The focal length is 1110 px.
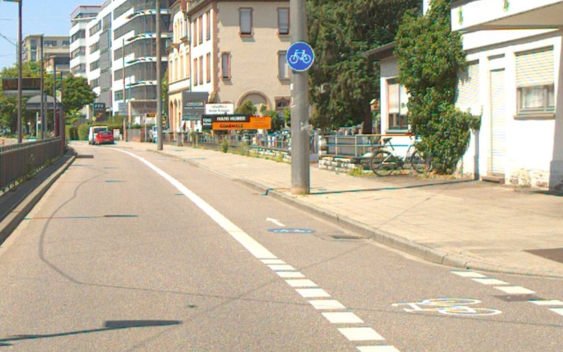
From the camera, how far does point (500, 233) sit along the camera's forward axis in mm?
15221

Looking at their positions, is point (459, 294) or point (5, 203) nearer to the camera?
point (459, 294)

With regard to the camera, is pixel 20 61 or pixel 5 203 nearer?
pixel 5 203

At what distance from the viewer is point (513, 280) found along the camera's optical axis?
11.3 metres

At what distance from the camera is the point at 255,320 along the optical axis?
860cm

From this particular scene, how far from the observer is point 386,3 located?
49751 mm

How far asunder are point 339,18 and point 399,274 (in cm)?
3950

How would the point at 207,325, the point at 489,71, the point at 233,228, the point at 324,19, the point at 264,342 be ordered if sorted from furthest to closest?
the point at 324,19 > the point at 489,71 > the point at 233,228 > the point at 207,325 > the point at 264,342

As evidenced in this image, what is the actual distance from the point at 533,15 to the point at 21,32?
1502cm

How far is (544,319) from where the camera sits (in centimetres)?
874

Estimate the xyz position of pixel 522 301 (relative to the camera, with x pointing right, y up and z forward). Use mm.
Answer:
(2012, -1000, 9715)

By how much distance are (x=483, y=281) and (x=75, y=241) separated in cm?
613

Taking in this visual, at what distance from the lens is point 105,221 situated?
1824 cm

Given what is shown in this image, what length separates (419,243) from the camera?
14.3m

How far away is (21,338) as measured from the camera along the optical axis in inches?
312

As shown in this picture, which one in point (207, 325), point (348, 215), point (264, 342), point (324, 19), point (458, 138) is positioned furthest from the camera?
point (324, 19)

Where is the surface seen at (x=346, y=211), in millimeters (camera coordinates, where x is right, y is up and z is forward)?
(1119, -584, 19694)

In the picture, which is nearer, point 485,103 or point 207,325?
point 207,325

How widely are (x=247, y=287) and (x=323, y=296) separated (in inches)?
33.0

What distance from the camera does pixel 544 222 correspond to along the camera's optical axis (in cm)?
1658

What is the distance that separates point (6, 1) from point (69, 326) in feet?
73.3

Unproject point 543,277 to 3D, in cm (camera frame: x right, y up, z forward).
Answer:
(264, -97, 1173)

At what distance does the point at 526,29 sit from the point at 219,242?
9138 mm
